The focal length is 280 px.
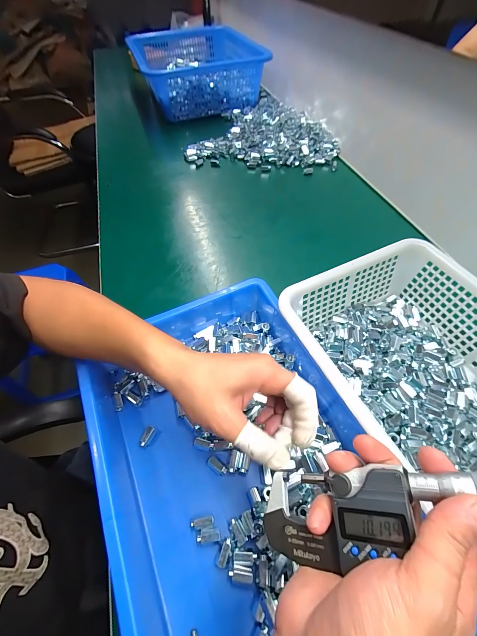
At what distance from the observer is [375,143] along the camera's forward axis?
0.619 metres

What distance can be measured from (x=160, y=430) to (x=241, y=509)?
4.71 inches

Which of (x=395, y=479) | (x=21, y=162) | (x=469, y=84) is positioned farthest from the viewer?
(x=21, y=162)

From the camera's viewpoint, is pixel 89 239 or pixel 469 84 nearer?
pixel 469 84

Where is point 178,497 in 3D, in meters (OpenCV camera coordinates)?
(-0.061, 0.182, 0.279)

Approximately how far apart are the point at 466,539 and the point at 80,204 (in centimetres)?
208.9

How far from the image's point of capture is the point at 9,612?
0.754 feet

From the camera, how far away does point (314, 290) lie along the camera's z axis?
342 millimetres

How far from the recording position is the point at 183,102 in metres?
0.765

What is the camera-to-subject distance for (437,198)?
581 mm

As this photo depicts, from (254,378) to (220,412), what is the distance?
36mm

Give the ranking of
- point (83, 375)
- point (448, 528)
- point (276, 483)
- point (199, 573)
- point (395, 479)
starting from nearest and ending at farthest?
point (448, 528)
point (395, 479)
point (276, 483)
point (199, 573)
point (83, 375)

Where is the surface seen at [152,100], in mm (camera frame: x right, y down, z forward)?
(-311, -790, 1001)

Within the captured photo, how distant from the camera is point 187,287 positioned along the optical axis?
0.449 metres

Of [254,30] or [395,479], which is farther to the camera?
[254,30]

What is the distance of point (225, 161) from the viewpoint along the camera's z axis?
0.675 meters

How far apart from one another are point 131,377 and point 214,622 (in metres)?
0.243

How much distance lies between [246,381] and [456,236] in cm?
66.1

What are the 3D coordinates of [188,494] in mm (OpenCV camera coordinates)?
(-51, 180, 281)

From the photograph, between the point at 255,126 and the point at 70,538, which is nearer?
the point at 70,538

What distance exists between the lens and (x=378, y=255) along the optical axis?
35.9 centimetres

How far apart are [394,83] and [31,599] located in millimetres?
916

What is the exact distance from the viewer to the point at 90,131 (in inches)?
43.21
